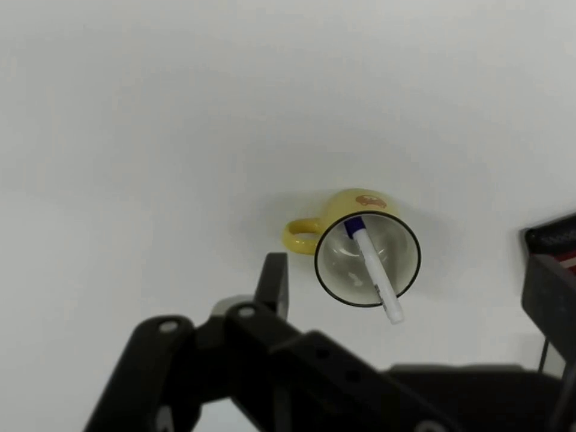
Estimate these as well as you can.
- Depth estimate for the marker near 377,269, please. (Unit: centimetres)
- Seen from the camera, the marker near 377,269 lies at a depth of 40.2 cm.
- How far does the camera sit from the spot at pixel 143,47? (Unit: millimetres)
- The range from the camera to the spot at pixel 143,47 is 412 mm.
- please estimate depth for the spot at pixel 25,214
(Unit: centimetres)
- The distance from the camera to the spot at pixel 25,214 is 48.1 cm.
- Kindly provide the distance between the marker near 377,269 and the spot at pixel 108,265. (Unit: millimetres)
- The distance from the marker near 377,269 to the spot at pixel 108,265 is 295 mm.
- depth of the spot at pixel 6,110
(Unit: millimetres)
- The distance between the lens and the spot at pixel 6,110 is 441 mm.
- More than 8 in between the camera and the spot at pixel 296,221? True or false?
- True.
